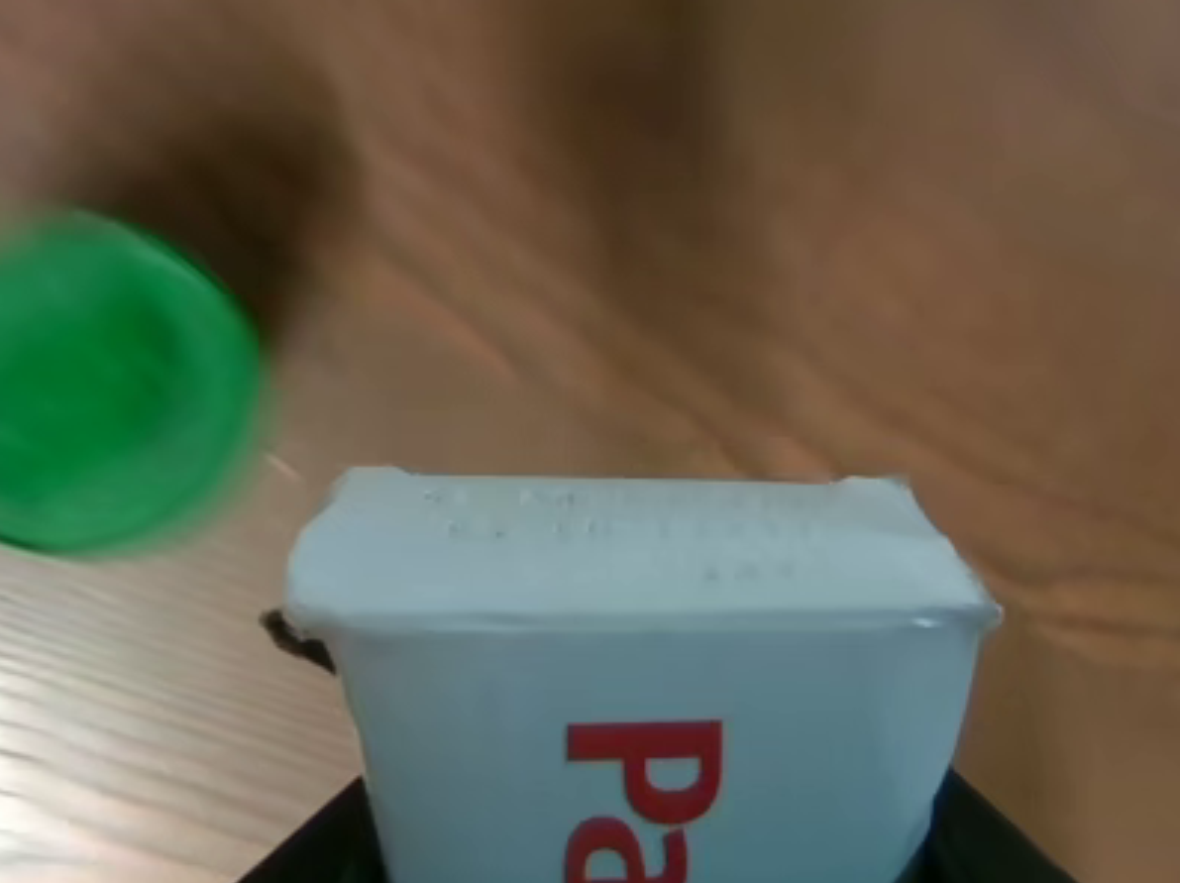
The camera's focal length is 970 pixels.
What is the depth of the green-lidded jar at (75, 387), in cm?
17.9
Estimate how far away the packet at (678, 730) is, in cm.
6.8
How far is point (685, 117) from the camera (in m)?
0.295
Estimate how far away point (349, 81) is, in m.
0.257
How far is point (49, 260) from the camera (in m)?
0.169
